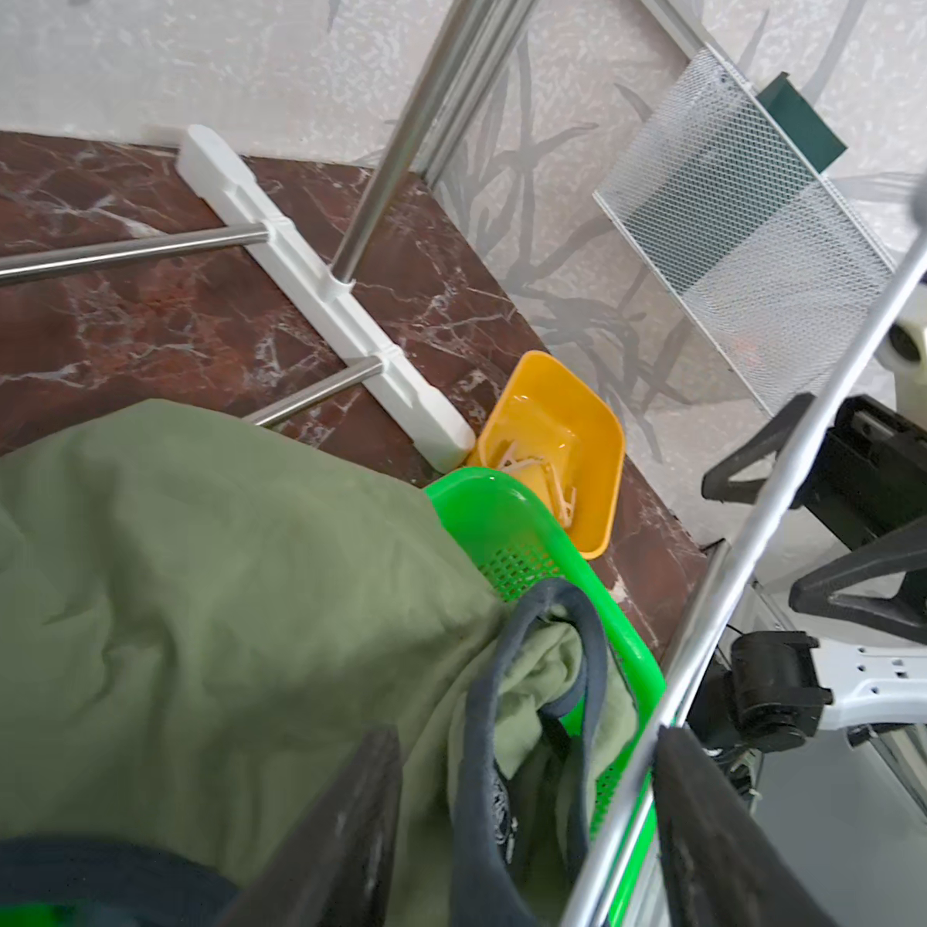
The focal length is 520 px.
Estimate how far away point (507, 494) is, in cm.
43.0
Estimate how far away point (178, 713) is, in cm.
21.3
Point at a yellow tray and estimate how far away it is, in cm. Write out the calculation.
Position in the image: (586, 449)
Edges: (496, 403), (618, 495)
Size in the image = √((618 - 496)² + (495 - 403)²) = 153 px
True size ≈ 17.8 cm
Distance = focal length · true size / size in the image = 520 · 17.8 / 153 = 60.5 cm
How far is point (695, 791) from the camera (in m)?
0.076
